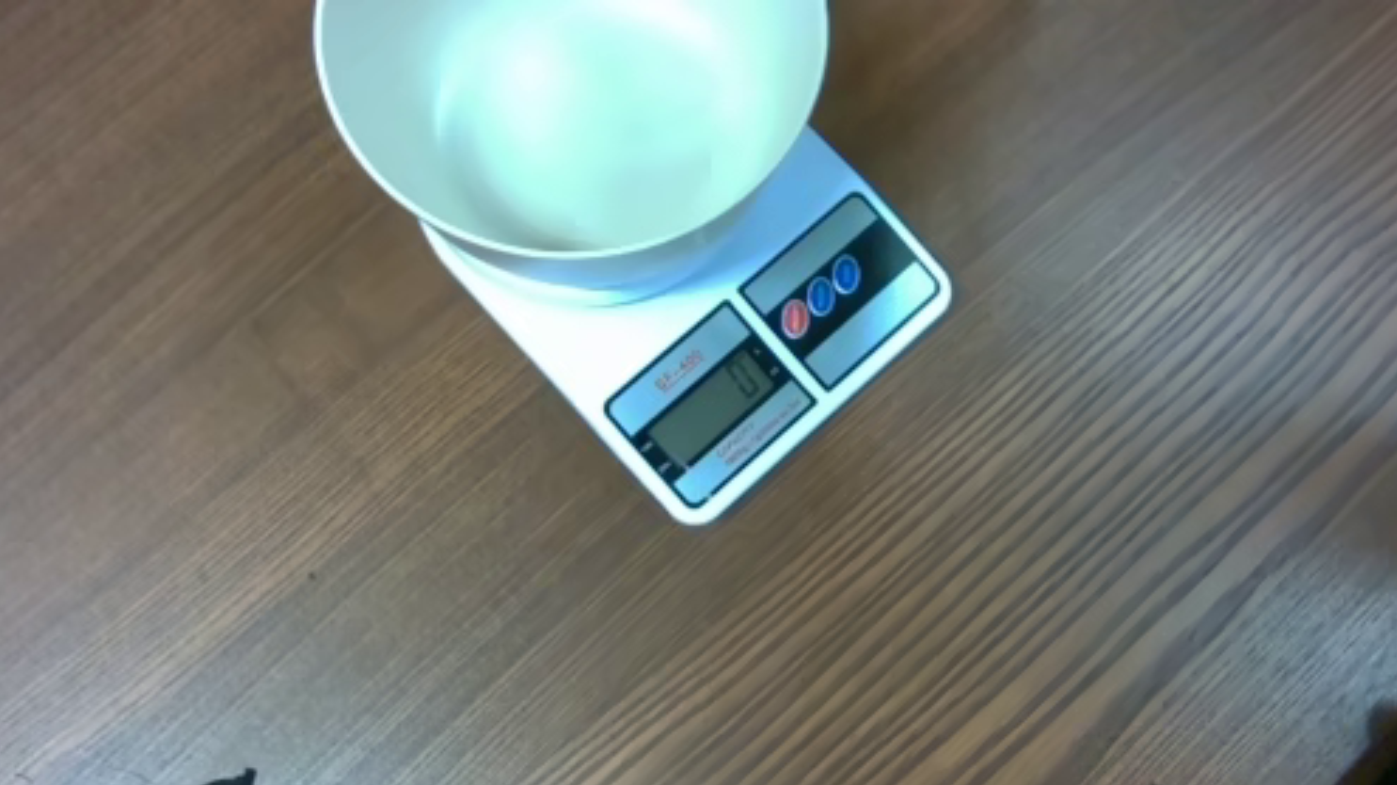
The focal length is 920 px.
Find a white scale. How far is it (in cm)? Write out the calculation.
Position in the image: (715, 368)
Edges: (563, 388), (831, 149)
Apparent size = √((831 − 563)² + (388 − 149)²) = 359 px
True size ≈ 15.0 cm
Depth = focal length × true size ÷ apparent size = 920 × 15.0 ÷ 359 = 38.4 cm
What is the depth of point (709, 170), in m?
0.358
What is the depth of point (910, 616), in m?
0.374
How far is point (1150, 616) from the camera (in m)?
0.379
